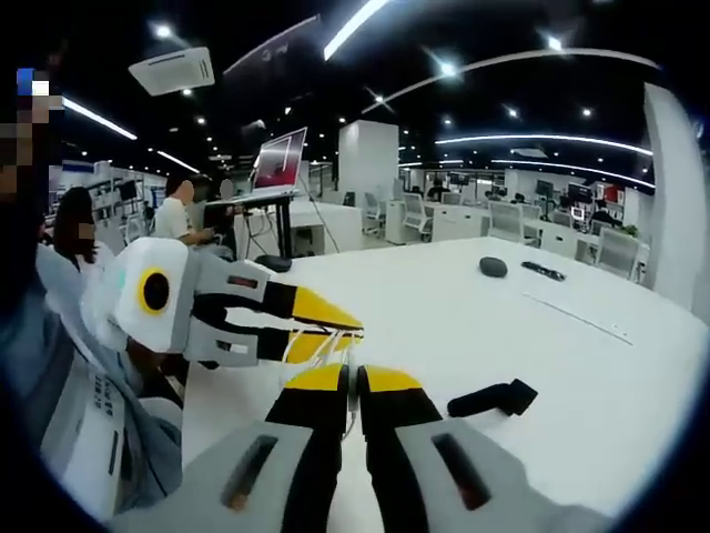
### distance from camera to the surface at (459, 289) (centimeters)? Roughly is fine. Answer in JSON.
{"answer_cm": 44}

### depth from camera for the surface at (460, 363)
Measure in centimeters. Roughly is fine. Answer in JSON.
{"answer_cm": 23}

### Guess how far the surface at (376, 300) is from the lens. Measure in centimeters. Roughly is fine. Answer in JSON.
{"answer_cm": 40}

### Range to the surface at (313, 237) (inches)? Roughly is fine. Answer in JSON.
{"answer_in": 90}

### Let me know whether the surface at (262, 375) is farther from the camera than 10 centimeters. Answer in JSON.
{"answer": true}

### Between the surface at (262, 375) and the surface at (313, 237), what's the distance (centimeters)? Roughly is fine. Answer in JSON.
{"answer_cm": 214}

